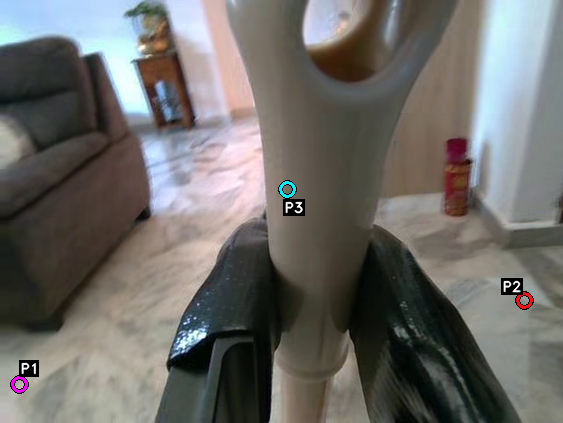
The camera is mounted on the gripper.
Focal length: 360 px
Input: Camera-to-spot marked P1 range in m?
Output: 1.077 meters.
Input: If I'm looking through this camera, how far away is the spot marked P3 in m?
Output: 0.062 meters.
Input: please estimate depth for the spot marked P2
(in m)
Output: 1.033 meters.
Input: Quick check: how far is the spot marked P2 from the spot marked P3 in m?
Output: 1.226 meters.
